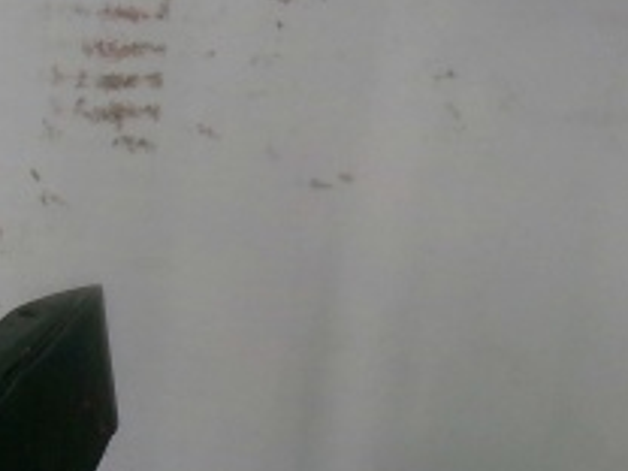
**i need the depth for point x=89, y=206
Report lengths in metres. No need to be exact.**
0.24

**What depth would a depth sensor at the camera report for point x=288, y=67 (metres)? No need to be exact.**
0.24

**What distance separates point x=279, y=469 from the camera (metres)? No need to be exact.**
0.25

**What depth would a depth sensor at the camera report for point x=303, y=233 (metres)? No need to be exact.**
0.24

